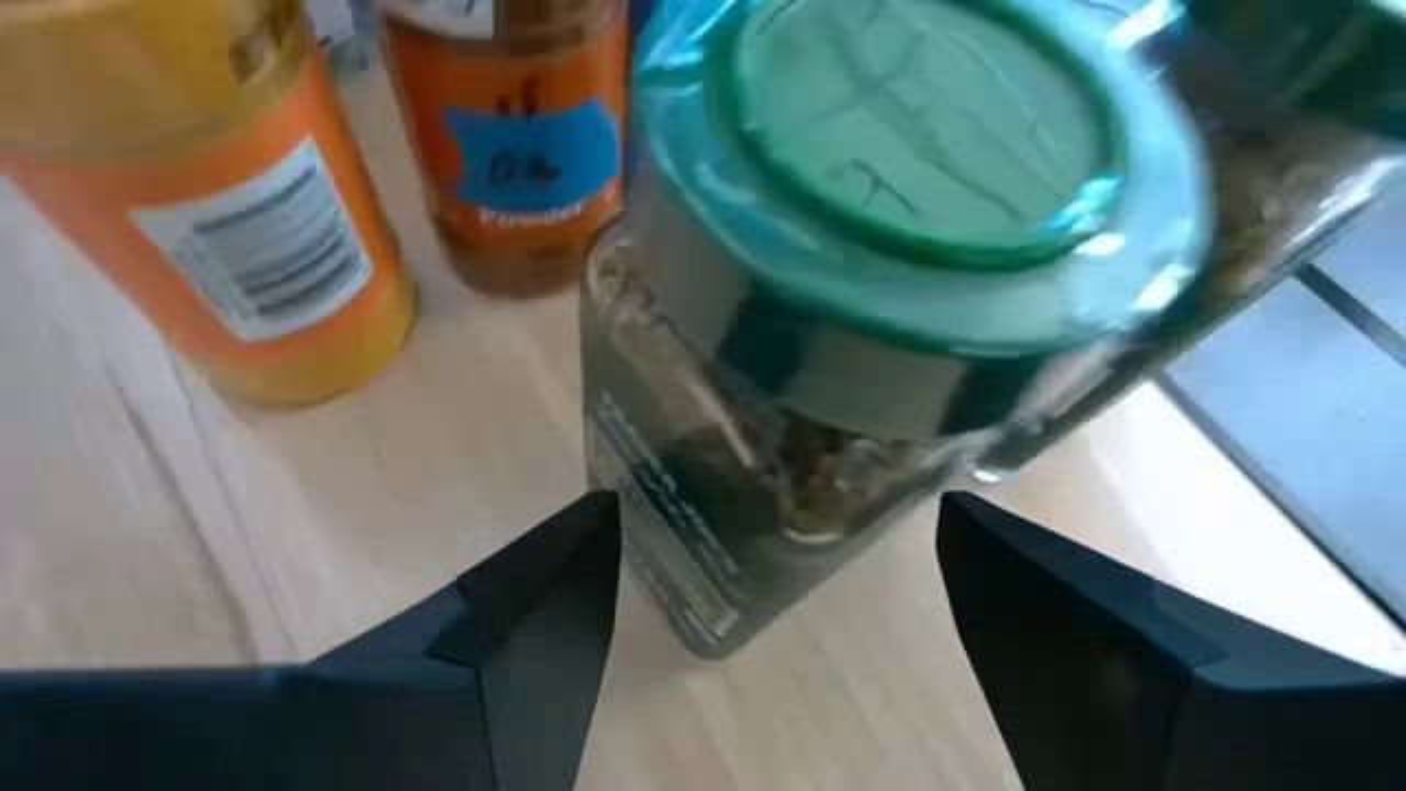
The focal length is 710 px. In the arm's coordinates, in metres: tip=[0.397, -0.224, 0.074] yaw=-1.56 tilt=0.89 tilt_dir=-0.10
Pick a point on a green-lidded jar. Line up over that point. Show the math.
Green-lidded jar: at (901, 288)
Spot straight below the gripper: (782, 520)
Gap right in the picture ≈ -0.006 m (as if seen from straight overhead; perspective puts the point's pixel right of the landing spot)
Gap up in the picture ≈ -0.006 m (as if seen from straight overhead; perspective puts the point's pixel above the landing spot)
Picture right, in the arm's axes = (cos(yaw), sin(yaw)) = (cos(-1.56), sin(-1.56)) = (0.011, -1.000)
Picture up, in the arm's axes = (-sin(yaw), cos(yaw)) = (1.000, 0.011)
Move = gap right * picture right + gap up * picture up = -0.006 * (0.011, -1.000) + (-0.006) * (1.000, 0.011) = (-0.006, 0.006) m
Goal = tip + move = (0.397, -0.224) + (-0.006, 0.006) = (0.391, -0.218) m
Length of the move = sqrt((-0.006)^2 + 0.006^2) = 0.008 m
Lined up already (within 0.02 m)? 0.008 < 0.02, so yes
